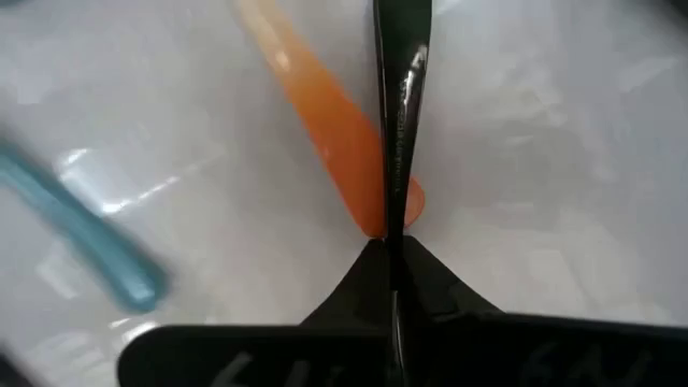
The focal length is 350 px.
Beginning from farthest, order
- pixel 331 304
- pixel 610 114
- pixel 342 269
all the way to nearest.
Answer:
pixel 342 269 → pixel 610 114 → pixel 331 304

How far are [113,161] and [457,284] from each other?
0.363 ft

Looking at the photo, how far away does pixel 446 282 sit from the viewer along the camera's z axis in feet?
0.244

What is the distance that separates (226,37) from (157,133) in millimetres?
37

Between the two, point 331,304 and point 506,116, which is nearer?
point 331,304

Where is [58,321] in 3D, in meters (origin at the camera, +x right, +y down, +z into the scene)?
(-0.117, 0.051, 0.139)

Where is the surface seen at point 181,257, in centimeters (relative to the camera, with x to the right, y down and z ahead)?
(-5.9, 2.2, 12.2)

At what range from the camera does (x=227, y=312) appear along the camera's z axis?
128mm

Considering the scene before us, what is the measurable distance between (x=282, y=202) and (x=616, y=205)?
0.099 meters

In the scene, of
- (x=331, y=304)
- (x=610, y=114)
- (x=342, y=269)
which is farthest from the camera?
(x=342, y=269)

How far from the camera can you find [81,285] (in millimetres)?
131

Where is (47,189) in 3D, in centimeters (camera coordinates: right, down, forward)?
(-10.3, -0.2, 11.8)

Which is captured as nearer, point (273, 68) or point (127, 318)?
point (273, 68)

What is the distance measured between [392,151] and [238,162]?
4.8 cm

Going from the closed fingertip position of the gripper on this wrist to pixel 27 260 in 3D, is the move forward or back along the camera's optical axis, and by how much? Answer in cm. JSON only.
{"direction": "forward", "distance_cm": 2.1}

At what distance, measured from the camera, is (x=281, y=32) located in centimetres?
9.2

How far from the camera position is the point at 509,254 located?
10.8 centimetres

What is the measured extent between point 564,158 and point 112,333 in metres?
0.174

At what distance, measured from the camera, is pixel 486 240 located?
0.107 meters

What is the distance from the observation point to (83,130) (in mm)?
109

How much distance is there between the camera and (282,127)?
101 mm

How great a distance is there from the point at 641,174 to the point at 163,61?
0.455 ft

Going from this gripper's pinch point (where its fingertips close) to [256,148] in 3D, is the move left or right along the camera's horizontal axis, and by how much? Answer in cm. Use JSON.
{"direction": "left", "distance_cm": 3.8}

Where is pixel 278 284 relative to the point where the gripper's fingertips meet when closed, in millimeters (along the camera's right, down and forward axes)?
(-35, 12, 12)

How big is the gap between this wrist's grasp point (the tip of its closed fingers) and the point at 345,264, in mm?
14

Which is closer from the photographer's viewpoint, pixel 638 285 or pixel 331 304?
pixel 331 304

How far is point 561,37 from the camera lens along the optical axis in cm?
8.7
